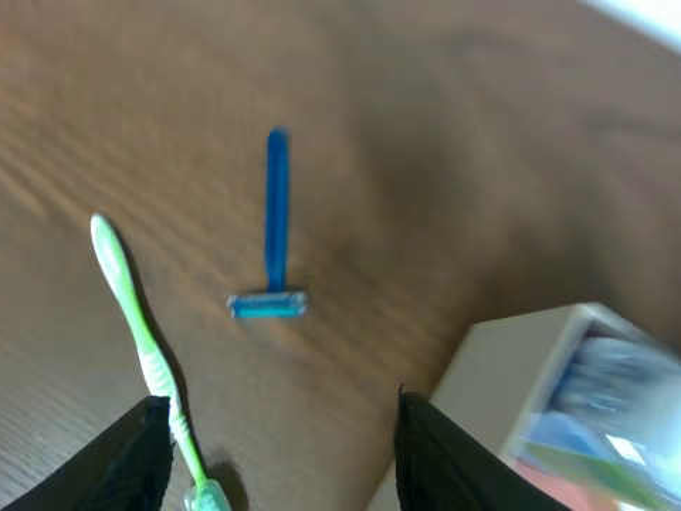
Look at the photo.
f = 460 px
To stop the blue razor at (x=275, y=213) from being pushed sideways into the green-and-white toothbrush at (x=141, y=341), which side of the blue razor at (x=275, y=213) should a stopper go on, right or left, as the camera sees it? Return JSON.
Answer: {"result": "left"}
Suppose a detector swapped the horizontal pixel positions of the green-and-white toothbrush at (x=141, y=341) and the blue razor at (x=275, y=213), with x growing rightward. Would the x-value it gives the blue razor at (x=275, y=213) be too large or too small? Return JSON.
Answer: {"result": "too small"}
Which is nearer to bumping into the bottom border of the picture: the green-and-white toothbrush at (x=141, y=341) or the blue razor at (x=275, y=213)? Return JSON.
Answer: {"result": "the green-and-white toothbrush"}
